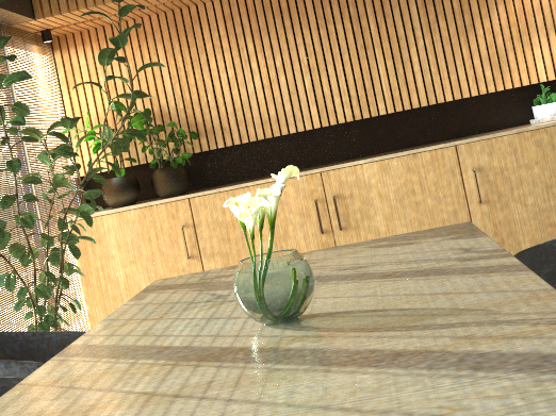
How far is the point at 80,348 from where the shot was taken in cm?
370

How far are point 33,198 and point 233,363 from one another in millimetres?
4160

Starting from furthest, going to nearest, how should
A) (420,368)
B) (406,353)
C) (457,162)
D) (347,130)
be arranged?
(347,130), (457,162), (406,353), (420,368)

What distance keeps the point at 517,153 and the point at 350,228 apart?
5.25 ft

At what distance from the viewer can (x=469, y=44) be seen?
9.16m

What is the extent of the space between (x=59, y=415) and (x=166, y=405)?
348 mm

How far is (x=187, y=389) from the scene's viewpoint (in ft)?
8.83

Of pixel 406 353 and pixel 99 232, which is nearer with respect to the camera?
pixel 406 353

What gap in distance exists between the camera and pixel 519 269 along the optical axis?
3.54 m

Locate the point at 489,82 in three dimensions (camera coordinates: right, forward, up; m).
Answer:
(2.00, 8.98, 1.19)

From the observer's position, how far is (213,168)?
9470 millimetres

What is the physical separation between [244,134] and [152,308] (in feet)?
16.3

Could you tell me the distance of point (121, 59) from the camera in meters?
6.68

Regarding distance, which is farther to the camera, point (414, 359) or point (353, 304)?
point (353, 304)

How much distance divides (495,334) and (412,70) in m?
6.84

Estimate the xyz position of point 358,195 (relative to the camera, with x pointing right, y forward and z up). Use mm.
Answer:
(722, 8571, 119)

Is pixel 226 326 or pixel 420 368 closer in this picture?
pixel 420 368

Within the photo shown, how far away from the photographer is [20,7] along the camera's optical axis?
25.7 ft

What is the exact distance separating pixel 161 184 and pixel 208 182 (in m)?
0.76

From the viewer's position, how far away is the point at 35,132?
25.1 ft

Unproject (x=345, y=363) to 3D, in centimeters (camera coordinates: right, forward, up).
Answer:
(18, 265, -43)

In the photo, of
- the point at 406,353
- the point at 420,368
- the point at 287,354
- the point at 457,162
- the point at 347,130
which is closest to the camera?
the point at 420,368

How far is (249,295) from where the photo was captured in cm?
332
